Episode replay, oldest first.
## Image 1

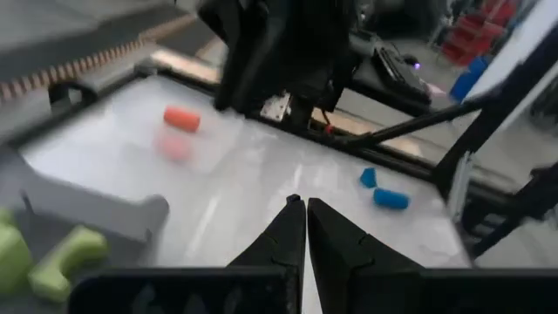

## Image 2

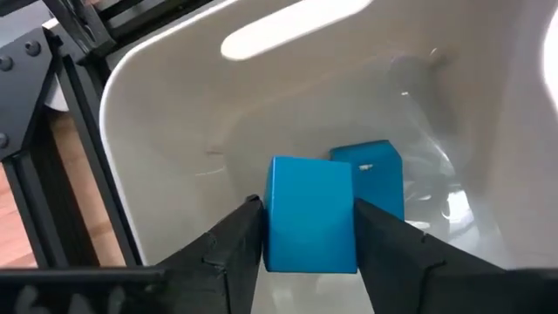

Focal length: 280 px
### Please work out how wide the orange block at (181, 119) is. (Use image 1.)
4.0 cm

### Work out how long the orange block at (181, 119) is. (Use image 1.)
6.6 cm

